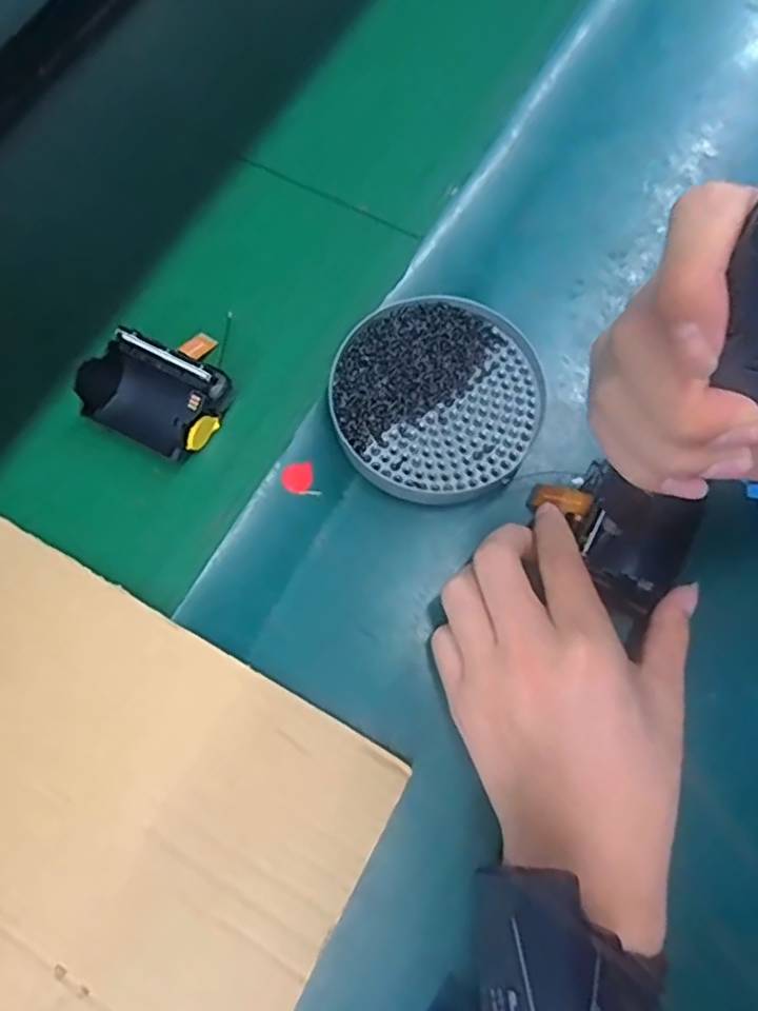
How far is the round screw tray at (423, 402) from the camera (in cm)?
36.2
